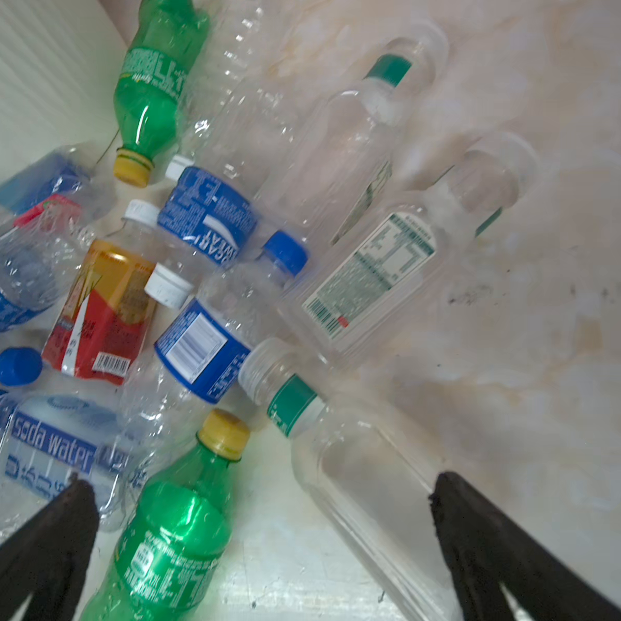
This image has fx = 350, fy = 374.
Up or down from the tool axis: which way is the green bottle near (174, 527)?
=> down
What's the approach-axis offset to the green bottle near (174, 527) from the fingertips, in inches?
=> 2.3 in
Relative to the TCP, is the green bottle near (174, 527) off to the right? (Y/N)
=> N
